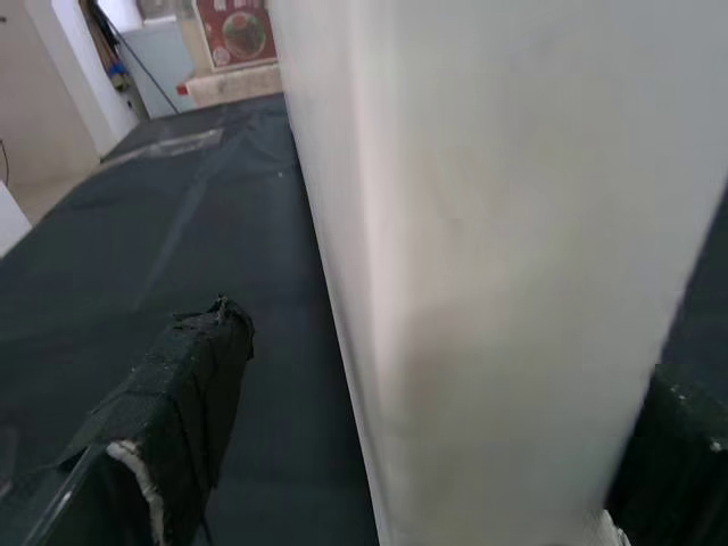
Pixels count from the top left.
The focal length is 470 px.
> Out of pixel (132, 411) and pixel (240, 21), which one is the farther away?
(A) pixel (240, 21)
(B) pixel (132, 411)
A
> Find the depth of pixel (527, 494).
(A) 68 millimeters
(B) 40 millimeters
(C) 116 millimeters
A
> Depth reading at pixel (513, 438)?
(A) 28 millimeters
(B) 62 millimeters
B
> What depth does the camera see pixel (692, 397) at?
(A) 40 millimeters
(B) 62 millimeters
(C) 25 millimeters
B
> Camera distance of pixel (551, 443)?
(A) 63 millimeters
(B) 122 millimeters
A
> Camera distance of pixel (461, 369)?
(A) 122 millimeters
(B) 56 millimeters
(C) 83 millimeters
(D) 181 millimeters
B
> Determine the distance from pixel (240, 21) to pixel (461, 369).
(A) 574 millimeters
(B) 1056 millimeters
B
